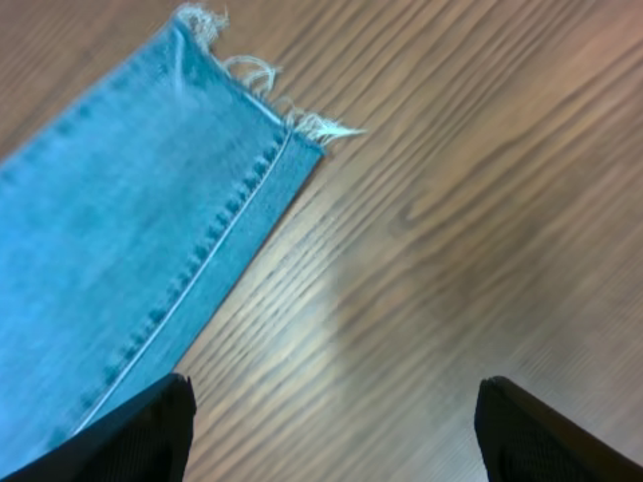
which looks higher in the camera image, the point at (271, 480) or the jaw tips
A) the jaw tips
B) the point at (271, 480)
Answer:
A) the jaw tips
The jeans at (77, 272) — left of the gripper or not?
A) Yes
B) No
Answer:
A) Yes
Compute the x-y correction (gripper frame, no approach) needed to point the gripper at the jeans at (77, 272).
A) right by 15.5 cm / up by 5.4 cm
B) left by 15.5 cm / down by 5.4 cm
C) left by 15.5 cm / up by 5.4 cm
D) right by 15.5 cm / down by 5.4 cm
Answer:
B) left by 15.5 cm / down by 5.4 cm
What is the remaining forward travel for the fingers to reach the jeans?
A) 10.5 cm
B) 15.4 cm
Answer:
B) 15.4 cm
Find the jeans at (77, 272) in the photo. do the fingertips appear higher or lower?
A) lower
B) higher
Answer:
A) lower
